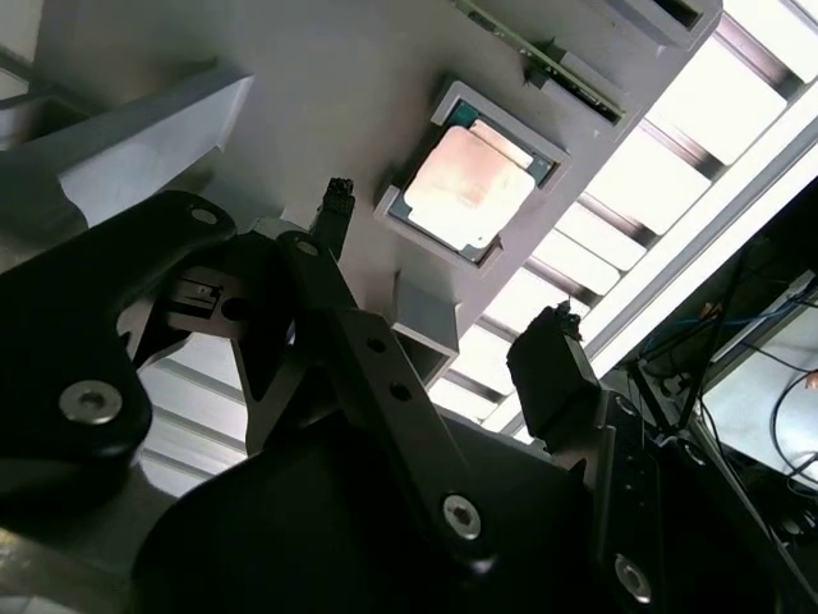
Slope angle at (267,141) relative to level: 0°
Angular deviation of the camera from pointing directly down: 35°
